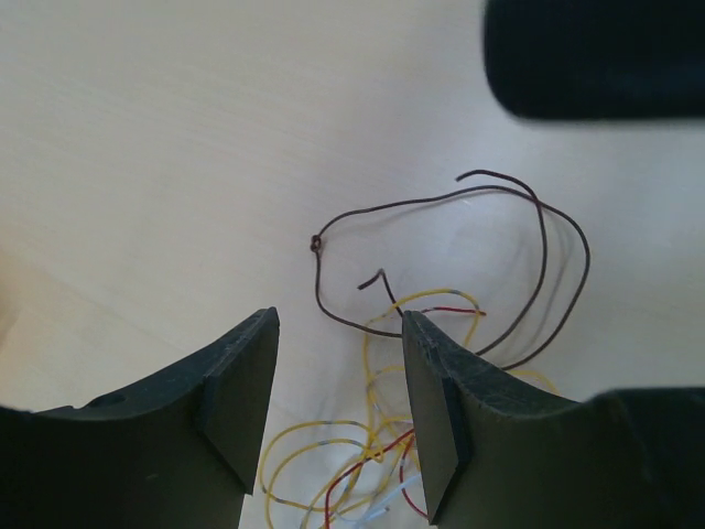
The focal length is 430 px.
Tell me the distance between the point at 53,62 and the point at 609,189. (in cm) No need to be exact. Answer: Best guess: 37 cm.
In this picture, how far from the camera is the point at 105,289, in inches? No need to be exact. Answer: It's about 10 in away.
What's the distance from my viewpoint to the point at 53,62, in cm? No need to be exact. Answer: The point at 53,62 sits about 30 cm away.
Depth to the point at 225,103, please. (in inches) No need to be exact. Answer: 10 in.
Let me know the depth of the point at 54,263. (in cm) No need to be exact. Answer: It's roughly 27 cm from the lens.
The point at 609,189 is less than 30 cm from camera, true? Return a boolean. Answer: True
